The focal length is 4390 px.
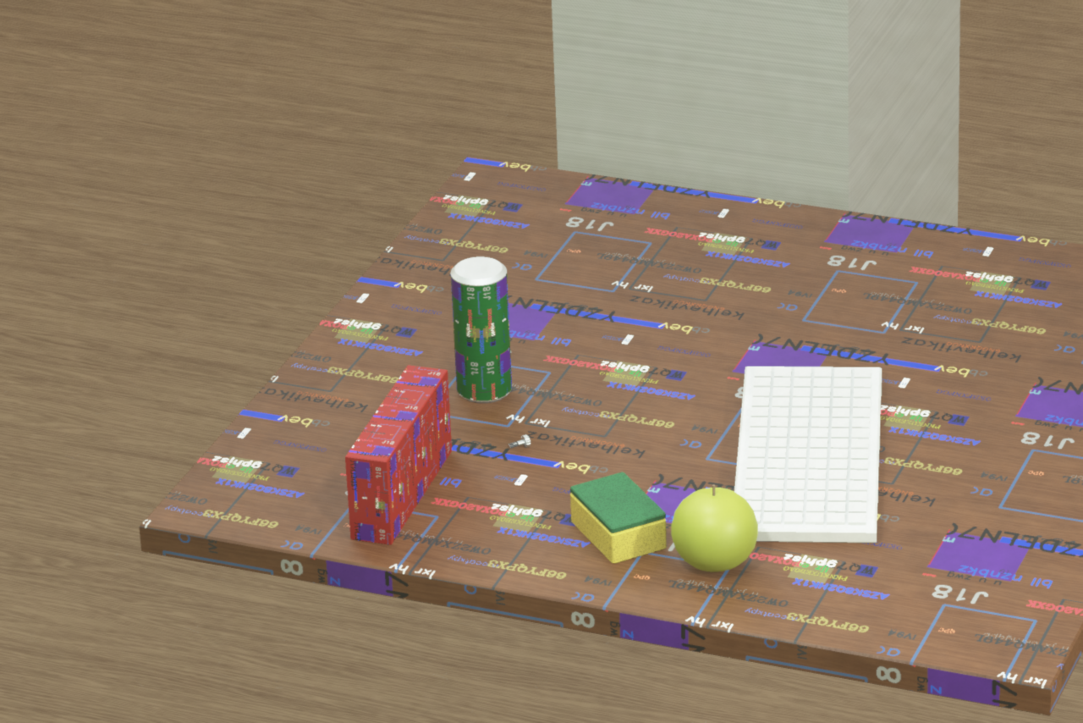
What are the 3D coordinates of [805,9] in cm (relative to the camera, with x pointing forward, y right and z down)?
(535.1, 32.2, -42.9)

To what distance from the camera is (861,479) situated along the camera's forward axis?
4.001 meters

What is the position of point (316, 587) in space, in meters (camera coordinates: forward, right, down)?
(5.671, -0.290, 0.292)

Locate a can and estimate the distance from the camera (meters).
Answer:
[481, 329], 4.138 meters

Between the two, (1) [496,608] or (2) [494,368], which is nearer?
(1) [496,608]

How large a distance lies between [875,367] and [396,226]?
243.6 cm

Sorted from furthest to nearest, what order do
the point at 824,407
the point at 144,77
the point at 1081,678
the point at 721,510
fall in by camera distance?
the point at 144,77
the point at 1081,678
the point at 824,407
the point at 721,510

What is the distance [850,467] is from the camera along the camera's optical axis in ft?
13.185

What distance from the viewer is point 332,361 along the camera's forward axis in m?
4.264

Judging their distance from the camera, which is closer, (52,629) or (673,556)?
(673,556)

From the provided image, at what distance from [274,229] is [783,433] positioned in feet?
8.435

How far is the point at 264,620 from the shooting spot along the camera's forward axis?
5.606 meters

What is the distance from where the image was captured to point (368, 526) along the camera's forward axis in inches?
155.85

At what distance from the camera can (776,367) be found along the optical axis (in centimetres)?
418.7

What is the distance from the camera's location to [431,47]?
710.0 cm

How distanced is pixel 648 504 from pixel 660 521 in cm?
2.2

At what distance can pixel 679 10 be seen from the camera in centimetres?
541.7

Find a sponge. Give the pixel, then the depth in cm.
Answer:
[618,517], 391.6 cm

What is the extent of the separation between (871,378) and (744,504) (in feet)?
1.095
